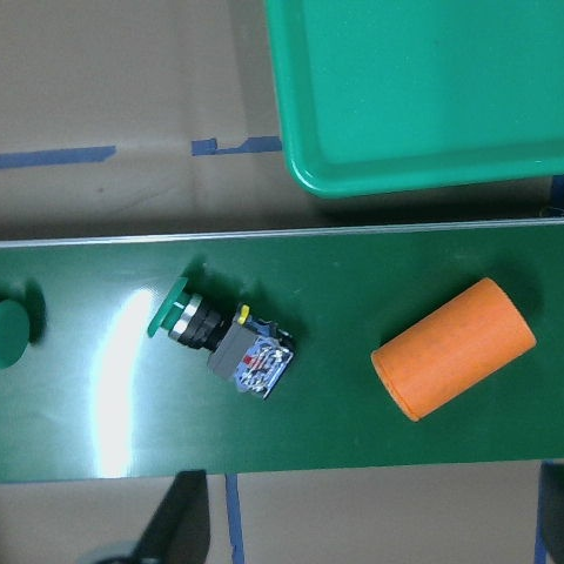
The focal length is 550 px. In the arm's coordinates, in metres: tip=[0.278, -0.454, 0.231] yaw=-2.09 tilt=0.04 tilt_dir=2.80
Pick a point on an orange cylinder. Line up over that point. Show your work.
Orange cylinder: pixel (470, 337)
Where the gripper would land: (348, 336)
Offset right in the picture ≈ 0.065 m
Offset up in the picture ≈ 0.005 m
Picture right, in the arm's axes = (cos(yaw), sin(yaw)) = (cos(-2.09), sin(-2.09)) = (-0.496, -0.868)
Picture up, in the arm's axes = (-sin(yaw), cos(yaw)) = (0.868, -0.496)
Move = offset right × picture right + offset up × picture up = 0.065 × (-0.496, -0.868) + 0.005 × (0.868, -0.496) = (-0.028, -0.059) m
New position = tip + move = (0.278, -0.454) + (-0.028, -0.059) = (0.250, -0.513) m
Length of the move = √((-0.028)² + (-0.059)²) = 0.065 m
Already lined up (within 0.02 m)? 0.065 ≥ 0.02, so no
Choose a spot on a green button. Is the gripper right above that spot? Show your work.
Green button: pixel (5, 334)
Where the gripper would land: (348, 336)
Offset right in the picture ≈ -0.191 m
Offset up in the picture ≈ 0.010 m
Picture right, in the arm's axes = (cos(yaw), sin(yaw)) = (cos(-2.09), sin(-2.09)) = (-0.496, -0.868)
Picture up, in the arm's axes = (-sin(yaw), cos(yaw)) = (0.868, -0.496)
Move = offset right × picture right + offset up × picture up = -0.191 × (-0.496, -0.868) + 0.010 × (0.868, -0.496) = (0.103, 0.161) m
New position = tip + move = (0.278, -0.454) + (0.103, 0.161) = (0.381, -0.293) m
Length of the move = √(0.103² + 0.161²) = 0.191 m
Lined up (within 0.02 m)? 0.191 ≥ 0.02, so no
